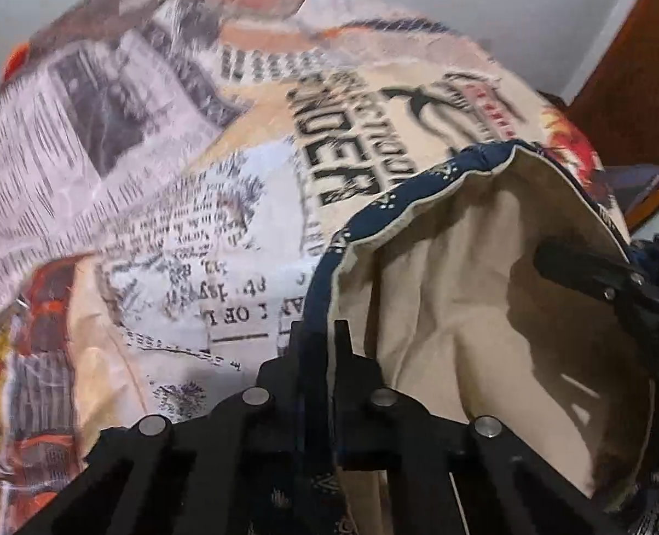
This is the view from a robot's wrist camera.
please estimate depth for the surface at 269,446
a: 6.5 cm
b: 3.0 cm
a
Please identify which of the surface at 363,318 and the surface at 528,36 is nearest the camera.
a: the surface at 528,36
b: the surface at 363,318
b
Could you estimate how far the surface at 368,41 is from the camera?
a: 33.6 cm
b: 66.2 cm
a
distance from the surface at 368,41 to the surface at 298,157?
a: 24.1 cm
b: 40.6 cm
a
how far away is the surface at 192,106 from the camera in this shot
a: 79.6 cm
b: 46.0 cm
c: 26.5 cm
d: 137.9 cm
c
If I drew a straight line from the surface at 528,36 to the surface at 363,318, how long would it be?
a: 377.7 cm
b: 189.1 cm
b
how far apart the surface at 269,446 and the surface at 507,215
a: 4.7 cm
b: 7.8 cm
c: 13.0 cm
c
